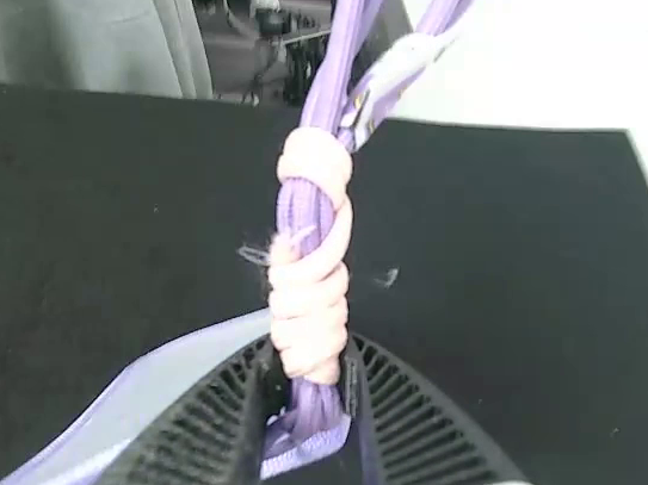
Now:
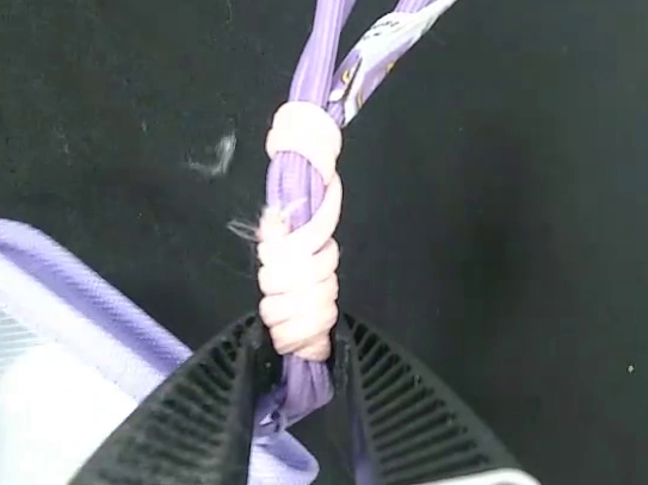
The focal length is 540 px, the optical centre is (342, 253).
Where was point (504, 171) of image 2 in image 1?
[523, 274]
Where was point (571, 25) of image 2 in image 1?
[559, 211]
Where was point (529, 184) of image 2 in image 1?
[537, 282]
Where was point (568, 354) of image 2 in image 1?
[560, 373]
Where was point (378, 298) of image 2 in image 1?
[456, 324]
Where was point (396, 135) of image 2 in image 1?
[467, 248]
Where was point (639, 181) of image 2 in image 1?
[598, 291]
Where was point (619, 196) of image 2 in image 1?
[588, 297]
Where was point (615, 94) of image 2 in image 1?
[584, 247]
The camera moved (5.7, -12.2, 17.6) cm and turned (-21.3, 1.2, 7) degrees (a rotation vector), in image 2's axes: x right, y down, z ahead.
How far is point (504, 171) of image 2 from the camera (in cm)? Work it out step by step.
Match in image 1: (523, 274)
Lens distortion: small
With the camera's turn undone = (523, 274) rotated by (21.3, -1.2, -7) degrees = (510, 44)
Parallax in y = 44 − 171 = -127 px
Pixels from centre = 44 − 253 = -209 px
Depth = (focal length × move down − pixels from centre × move ahead) / parallax = (540 × (-12.2) − (-209) × 17.6) / (-127) = (-6588 − (-3678.4)) / (-127) = -2909.6 / (-127) = 22.9 cm
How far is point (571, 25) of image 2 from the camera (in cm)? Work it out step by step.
Match in image 1: (559, 211)
Lens distortion: small
With the camera's turn undone = (559, 211) rotated by (21.3, -1.2, -7) degrees = (550, -36)
Parallax in y = -36 − 25 = -61 px
Pixels from centre = -36 − 253 = -289 px
Depth = (focal length × move down − pixels from centre × move ahead) / parallax = (540 × (-12.2) − (-289) × 17.6) / (-61) = (-6588 − (-5086.4)) / (-61) = -1501.6 / (-61) = 24.6 cm
